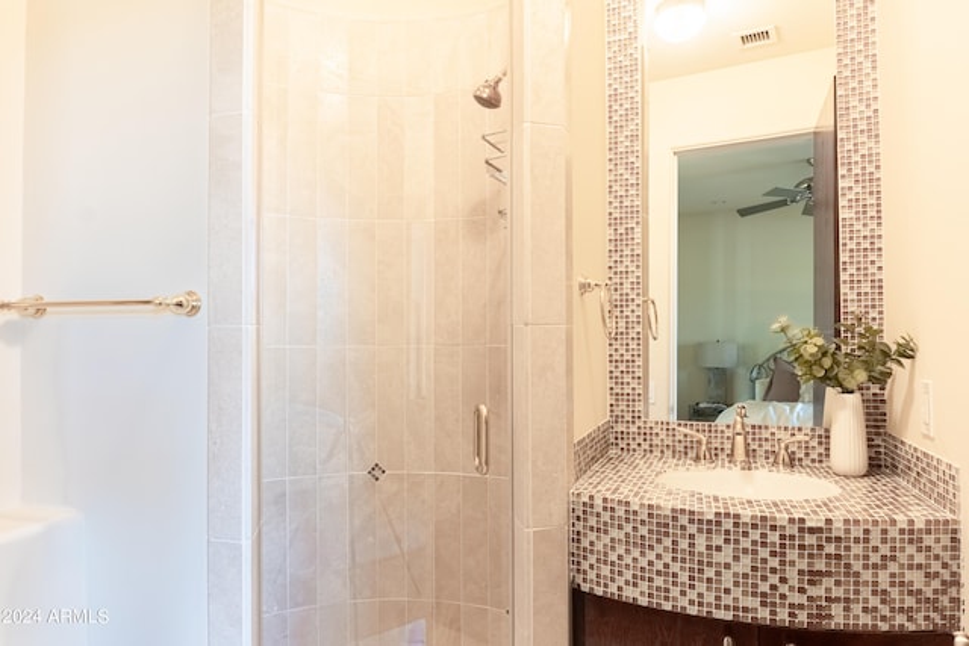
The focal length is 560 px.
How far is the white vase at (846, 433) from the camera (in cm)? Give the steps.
Edges: (844, 393), (850, 477)
Physical size ≈ 24.0 cm
Size in the image = √((850 - 844)² + (477 - 393)²) = 84 px
Depth = focal length × physical size / size in the image = 560 × 24.0 / 84 = 160.0 cm
